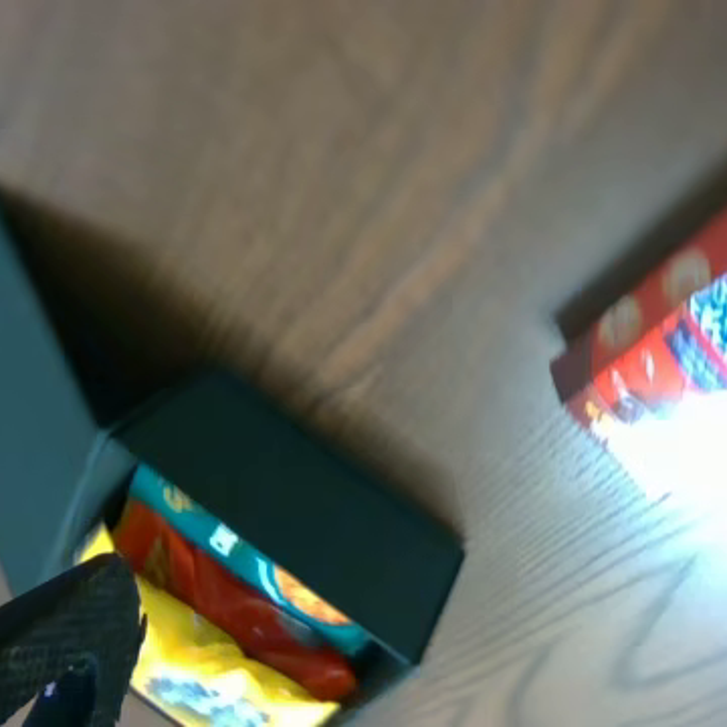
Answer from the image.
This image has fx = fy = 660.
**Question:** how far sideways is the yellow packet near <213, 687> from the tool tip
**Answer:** Looks like 12.9 centimeters left.

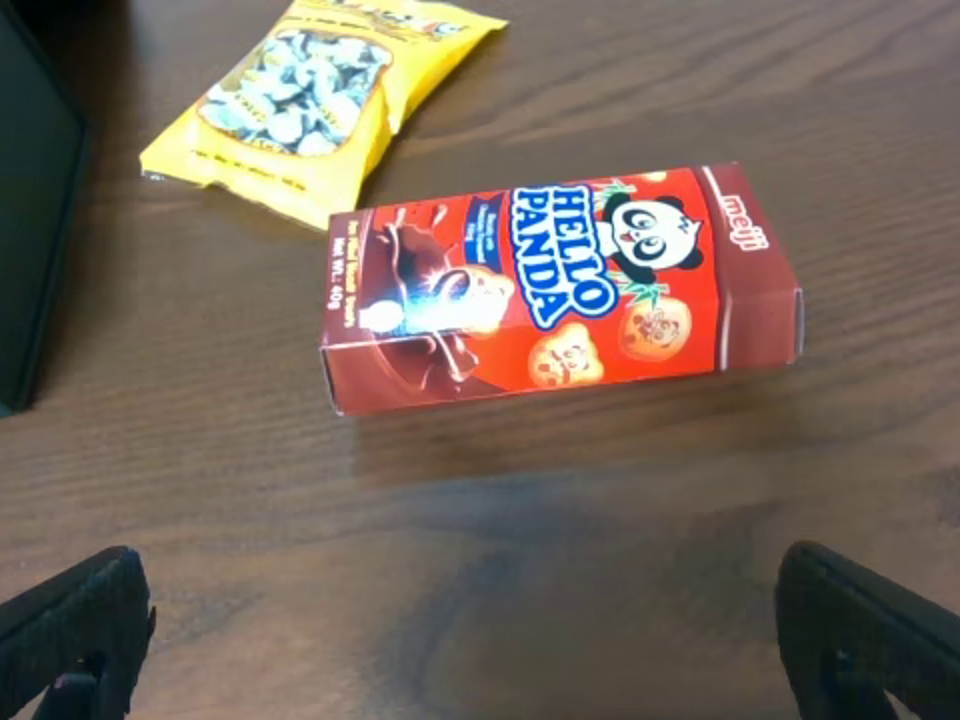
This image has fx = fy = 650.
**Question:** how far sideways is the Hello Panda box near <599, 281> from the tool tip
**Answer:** Looks like 4.3 centimeters right.

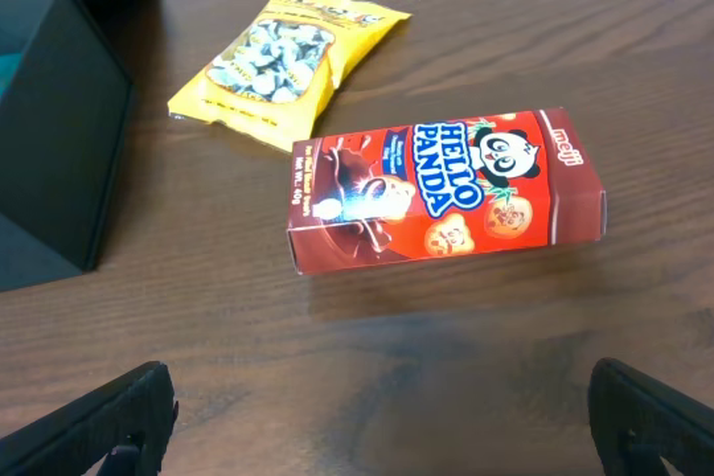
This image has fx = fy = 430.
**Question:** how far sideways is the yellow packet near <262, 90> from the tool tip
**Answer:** Looks like 7.4 centimeters left.

